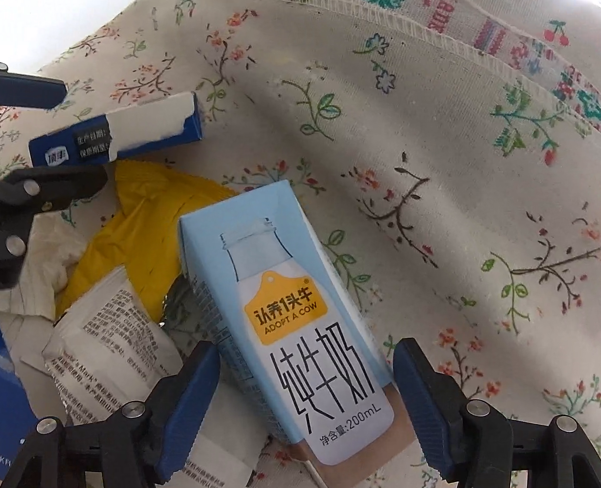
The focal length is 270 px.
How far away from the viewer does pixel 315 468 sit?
0.271 ft

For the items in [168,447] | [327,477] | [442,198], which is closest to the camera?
[168,447]

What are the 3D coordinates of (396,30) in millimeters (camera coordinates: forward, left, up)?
(104, -46, 108)

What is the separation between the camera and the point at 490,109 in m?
0.10

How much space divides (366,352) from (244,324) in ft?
0.17

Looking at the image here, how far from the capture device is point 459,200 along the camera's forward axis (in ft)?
0.41

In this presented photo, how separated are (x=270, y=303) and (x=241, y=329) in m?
0.01

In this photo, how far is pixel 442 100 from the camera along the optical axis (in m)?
0.11

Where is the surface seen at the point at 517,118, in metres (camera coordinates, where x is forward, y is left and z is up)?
(0.095, -0.103, 0.063)

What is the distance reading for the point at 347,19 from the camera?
0.11 meters

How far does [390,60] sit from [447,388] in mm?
146

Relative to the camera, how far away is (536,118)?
91 mm

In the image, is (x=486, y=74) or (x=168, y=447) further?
(x=486, y=74)

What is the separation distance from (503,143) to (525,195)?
0.03 m

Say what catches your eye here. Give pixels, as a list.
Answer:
- yellow wrapper (144, 234)
- pale blue milk carton (292, 304)

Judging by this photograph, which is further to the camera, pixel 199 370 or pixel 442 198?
pixel 442 198

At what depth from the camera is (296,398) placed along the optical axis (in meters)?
0.09

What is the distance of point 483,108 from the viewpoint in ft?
0.33
